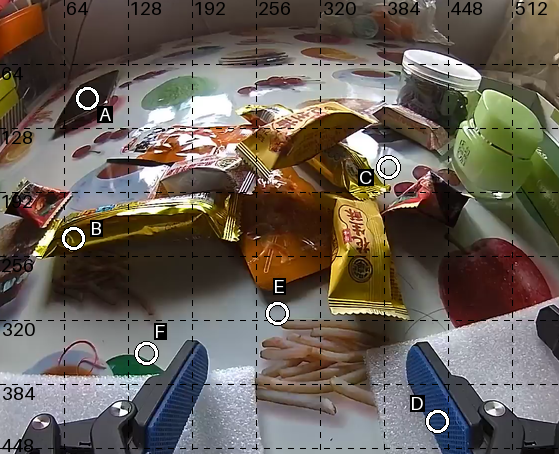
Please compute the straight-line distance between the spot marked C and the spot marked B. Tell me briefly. The distance is about 20.6 cm.
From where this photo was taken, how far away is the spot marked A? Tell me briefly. Somewhere near 32.0 cm.
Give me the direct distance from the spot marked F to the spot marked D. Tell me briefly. I'd say 12.2 cm.
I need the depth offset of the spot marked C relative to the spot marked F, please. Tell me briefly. Depth difference is 7.8 cm.
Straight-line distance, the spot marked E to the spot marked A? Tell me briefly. Looks like 37.9 cm.
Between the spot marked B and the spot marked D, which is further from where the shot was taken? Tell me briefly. The spot marked B sits farther back.
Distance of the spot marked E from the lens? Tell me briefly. The depth is 13.4 cm.
